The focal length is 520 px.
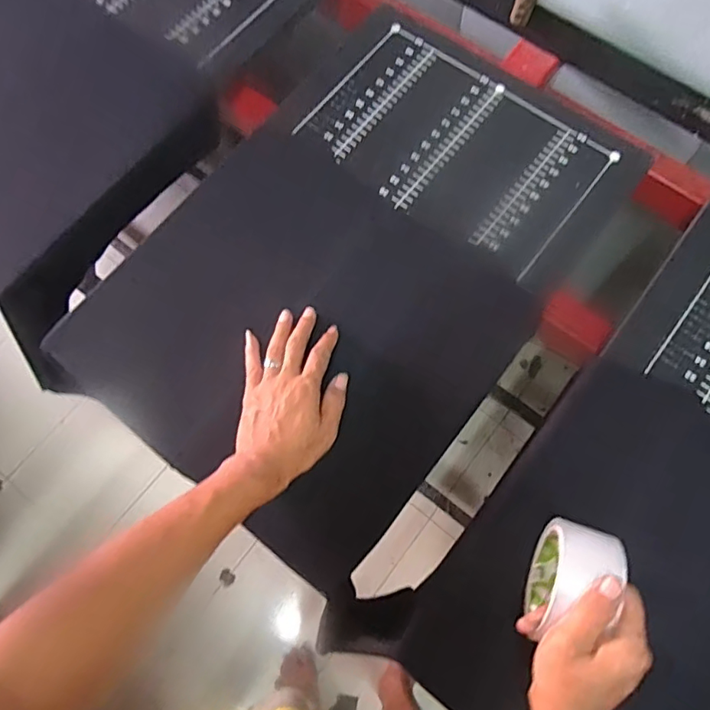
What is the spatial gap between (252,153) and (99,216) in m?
0.202

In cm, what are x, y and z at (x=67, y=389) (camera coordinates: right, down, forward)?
(-37.2, 4.5, 67.2)

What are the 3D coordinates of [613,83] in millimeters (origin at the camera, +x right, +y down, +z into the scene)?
(330, -347, 664)

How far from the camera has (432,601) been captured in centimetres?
50.7

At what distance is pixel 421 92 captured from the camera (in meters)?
0.631

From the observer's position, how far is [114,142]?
92.7 centimetres

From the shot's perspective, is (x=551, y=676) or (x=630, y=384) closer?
(x=551, y=676)

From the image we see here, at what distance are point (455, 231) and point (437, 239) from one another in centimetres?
2.4

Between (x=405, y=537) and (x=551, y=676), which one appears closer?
(x=551, y=676)

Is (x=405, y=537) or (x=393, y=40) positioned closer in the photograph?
(x=393, y=40)

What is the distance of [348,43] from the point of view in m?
0.656

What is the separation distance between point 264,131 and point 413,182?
184 millimetres

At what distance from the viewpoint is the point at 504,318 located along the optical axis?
54.8cm

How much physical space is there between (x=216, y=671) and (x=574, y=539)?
3.486ft

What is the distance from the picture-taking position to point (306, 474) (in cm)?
49.8

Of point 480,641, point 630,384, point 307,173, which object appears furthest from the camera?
point 307,173

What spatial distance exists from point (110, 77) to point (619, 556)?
952mm

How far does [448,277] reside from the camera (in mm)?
559

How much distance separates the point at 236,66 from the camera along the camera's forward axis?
0.658m

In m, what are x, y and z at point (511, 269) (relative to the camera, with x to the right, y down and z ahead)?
(0.169, -0.092, 0.560)

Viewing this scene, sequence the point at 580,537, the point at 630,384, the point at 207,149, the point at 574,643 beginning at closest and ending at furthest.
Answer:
the point at 574,643 < the point at 580,537 < the point at 630,384 < the point at 207,149

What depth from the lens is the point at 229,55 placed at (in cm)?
65.5

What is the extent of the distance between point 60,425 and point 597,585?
134.5 centimetres
